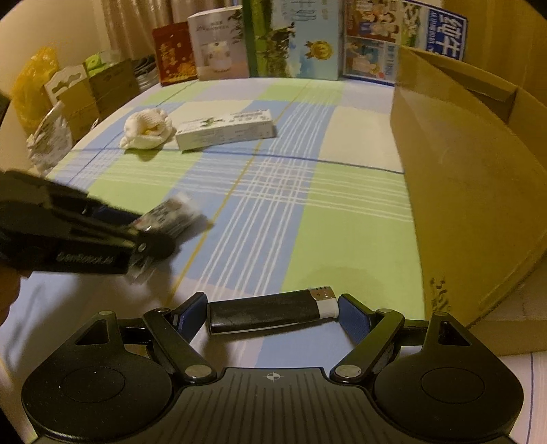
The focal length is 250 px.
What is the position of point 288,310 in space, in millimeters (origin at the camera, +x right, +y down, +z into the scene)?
(9, 41, 141)

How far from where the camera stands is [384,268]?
0.595 ft

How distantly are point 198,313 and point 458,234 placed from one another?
0.147m

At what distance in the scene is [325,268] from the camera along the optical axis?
7.32 inches

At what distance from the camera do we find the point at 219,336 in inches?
5.97

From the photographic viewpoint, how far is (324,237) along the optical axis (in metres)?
0.206

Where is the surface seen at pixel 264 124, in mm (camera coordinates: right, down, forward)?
(-10, -141, 299)

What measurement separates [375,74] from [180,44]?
47.0cm

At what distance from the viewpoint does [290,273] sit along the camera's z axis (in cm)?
18.5

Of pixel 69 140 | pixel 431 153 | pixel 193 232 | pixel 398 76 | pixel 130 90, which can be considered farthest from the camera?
pixel 130 90

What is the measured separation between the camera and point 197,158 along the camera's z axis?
0.977 feet

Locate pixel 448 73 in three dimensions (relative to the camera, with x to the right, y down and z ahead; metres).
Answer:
(0.243, -0.225, 0.235)

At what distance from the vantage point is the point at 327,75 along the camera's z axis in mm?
472

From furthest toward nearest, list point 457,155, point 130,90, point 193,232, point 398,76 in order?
point 130,90 → point 398,76 → point 193,232 → point 457,155

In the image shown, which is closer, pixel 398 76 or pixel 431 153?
pixel 431 153

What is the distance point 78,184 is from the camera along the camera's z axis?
0.976 ft

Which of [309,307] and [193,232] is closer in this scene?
[309,307]

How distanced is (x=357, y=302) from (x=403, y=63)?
282mm

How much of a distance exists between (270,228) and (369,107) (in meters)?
0.317

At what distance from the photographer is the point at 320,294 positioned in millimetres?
146

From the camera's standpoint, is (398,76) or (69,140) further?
(69,140)

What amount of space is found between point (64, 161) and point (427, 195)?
57.2cm

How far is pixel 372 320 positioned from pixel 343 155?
9.03 inches
